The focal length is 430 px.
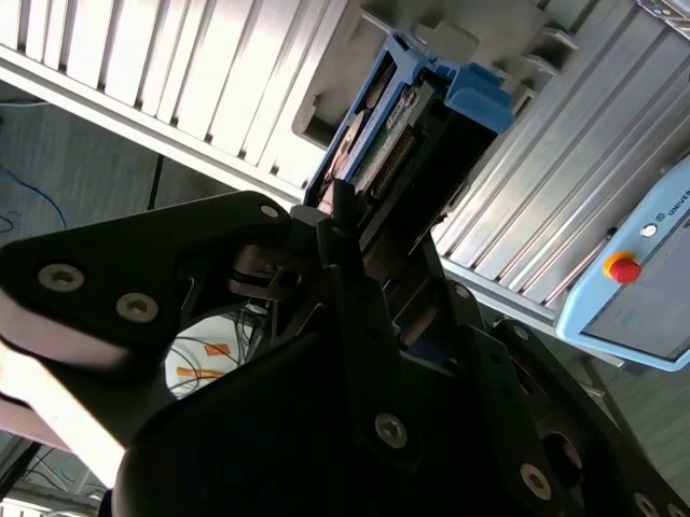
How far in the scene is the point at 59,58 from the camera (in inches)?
17.08

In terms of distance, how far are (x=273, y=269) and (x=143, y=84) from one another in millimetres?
430

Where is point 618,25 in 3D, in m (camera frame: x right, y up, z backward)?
(0.261, 0.220, -0.401)

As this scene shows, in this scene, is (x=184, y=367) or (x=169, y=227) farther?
(x=184, y=367)

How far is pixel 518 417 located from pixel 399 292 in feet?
0.20

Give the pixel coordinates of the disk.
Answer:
(415, 124)

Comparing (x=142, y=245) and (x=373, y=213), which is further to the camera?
(x=373, y=213)

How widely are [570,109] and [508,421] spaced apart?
1.503ft

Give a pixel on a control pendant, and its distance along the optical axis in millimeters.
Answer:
[647,280], 510 millimeters

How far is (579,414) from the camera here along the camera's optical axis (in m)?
0.10

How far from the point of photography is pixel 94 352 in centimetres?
6.6

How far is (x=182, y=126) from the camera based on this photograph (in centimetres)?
46.6

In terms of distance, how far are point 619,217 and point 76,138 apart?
4.825 feet

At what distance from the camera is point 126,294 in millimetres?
73

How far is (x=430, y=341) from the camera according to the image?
4.59 inches

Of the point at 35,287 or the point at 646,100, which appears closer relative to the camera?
the point at 35,287

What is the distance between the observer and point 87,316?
66 mm

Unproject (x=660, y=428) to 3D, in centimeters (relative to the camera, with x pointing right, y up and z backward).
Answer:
(151.8, -82.5, -202.4)

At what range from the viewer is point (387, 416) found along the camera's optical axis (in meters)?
0.07
